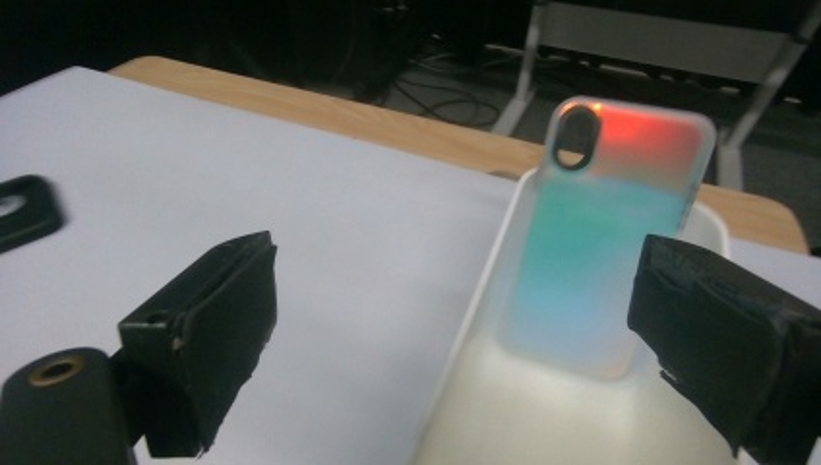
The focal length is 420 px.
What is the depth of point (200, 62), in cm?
145.0
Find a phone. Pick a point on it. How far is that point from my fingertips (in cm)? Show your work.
Where the fingertips would meet: pixel (442, 256), depth ≈ 11.2 cm
Phone: pixel (620, 173), depth ≈ 20.7 cm
Ahead = object depth - fingertip depth = 20.7 - 11.2 = 9.5 cm
Right of the fingertips ≈ 9.5 cm
Down from the fingertips ≈ -3.5 cm
Distance = √(ahead² + right² + down²) = √(9.5² + 9.5² + (-3.5)²) = 13.9 cm
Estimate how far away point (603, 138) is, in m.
0.20
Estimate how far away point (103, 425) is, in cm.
4.9
